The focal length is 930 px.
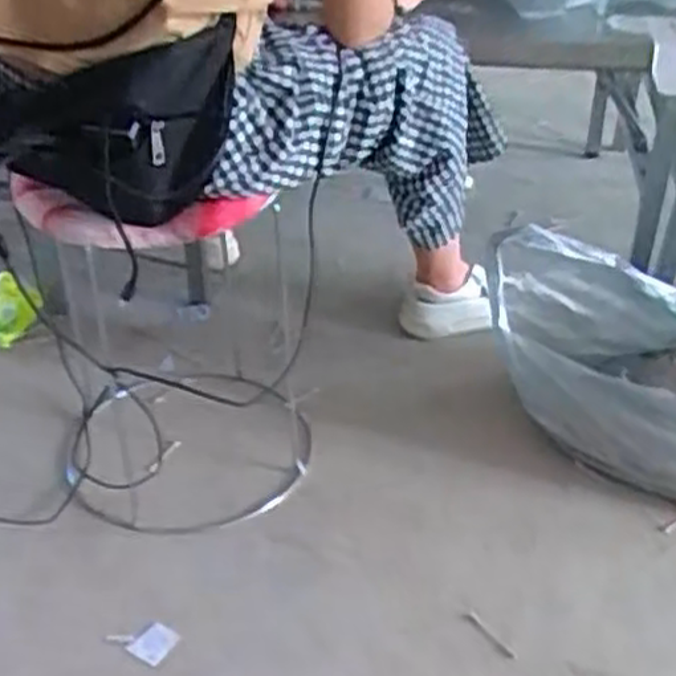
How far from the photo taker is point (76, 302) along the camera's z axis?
1.595m

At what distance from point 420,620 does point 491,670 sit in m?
0.099

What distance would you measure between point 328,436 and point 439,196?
378 mm

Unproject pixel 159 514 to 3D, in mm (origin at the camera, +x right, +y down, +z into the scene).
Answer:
(-238, 237, 1218)

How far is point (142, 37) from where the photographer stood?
0.856 m

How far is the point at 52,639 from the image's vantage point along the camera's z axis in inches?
40.55

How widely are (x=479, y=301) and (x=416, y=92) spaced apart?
456mm

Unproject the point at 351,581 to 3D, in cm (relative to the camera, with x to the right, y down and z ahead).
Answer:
(1.7, 29.9, 111.4)

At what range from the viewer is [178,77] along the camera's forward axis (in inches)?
34.12

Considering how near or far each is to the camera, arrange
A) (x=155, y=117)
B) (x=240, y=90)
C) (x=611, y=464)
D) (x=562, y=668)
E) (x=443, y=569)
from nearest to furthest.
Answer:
(x=155, y=117)
(x=240, y=90)
(x=562, y=668)
(x=443, y=569)
(x=611, y=464)

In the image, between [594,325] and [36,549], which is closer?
[36,549]

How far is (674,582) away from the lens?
1112 mm

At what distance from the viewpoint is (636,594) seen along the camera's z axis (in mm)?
1099

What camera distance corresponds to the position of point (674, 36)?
4.188 feet

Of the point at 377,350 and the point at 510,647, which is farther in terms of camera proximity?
the point at 377,350

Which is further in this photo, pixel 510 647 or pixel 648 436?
pixel 648 436

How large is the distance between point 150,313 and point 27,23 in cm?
75.4

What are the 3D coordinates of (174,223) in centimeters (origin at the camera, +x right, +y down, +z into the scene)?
(-17.1, -11.7, 98.3)

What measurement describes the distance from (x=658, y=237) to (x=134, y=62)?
951 millimetres

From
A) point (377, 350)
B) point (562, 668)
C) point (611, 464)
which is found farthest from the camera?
point (377, 350)

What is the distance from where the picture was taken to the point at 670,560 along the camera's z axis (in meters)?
1.143

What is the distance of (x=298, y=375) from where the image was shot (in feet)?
4.810

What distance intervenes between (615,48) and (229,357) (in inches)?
28.76
